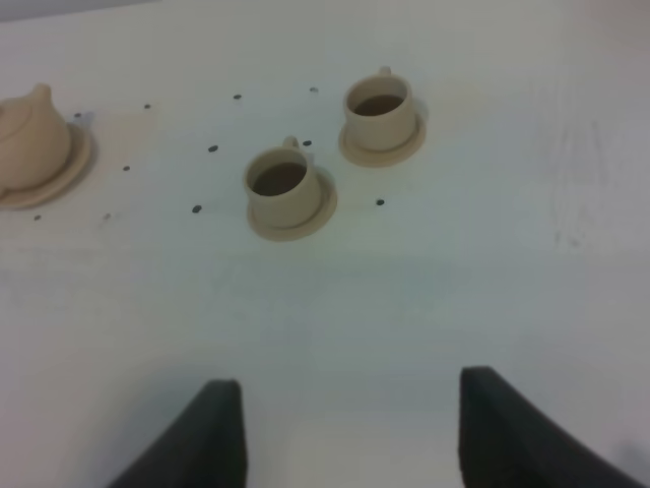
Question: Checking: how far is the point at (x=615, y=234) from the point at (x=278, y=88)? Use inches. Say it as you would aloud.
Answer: Thirteen inches

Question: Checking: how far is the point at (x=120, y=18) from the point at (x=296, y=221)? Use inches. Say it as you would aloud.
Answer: Seventeen inches

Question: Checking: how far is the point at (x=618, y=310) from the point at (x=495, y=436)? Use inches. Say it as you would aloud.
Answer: Twelve inches

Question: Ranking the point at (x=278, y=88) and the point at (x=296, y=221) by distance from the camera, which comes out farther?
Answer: The point at (x=278, y=88)

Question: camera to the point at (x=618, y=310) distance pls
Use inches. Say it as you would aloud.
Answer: Fourteen inches

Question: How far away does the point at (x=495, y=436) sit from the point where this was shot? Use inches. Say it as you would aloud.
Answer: Four inches

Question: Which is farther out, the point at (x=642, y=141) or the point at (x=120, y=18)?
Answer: The point at (x=120, y=18)

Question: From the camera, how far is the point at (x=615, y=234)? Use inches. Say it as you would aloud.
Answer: Sixteen inches

